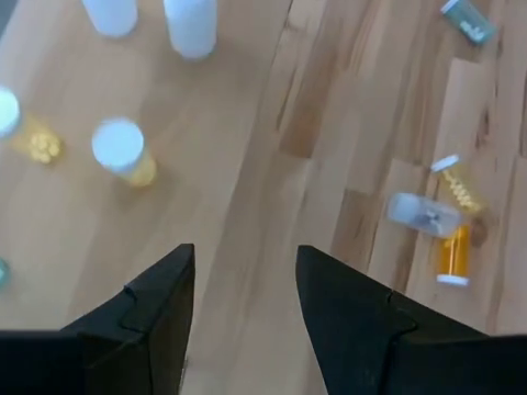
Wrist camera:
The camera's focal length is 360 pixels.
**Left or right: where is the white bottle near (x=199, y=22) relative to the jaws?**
Left

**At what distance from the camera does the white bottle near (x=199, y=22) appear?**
22.2 centimeters

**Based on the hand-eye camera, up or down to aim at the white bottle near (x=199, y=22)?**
Up

